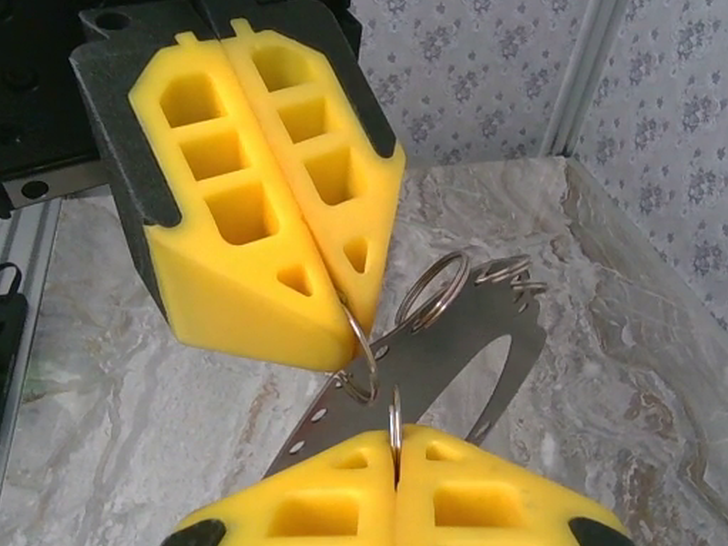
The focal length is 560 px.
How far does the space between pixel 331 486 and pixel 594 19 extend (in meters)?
0.83

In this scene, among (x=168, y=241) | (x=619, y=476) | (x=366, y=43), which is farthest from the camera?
(x=366, y=43)

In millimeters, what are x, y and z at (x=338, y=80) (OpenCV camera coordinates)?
(-5, -39, 111)

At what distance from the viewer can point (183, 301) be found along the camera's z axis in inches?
3.99

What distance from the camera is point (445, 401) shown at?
0.53 m

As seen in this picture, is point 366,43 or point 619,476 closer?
point 619,476

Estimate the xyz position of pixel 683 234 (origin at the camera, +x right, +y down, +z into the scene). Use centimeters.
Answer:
(40.4, -4.8, 68.1)

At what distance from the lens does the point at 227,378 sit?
1.756 ft

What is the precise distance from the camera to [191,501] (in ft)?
1.50

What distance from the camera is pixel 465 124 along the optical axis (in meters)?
0.83

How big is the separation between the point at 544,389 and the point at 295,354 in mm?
493

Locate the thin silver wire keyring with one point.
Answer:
(369, 355)

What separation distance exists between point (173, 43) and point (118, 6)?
0.02m

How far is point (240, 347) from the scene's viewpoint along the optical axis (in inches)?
4.25

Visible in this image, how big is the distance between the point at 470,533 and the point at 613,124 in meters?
0.83

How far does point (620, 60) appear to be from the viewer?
0.75 metres

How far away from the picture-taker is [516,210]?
74.3 centimetres

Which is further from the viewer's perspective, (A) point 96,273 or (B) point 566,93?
(B) point 566,93
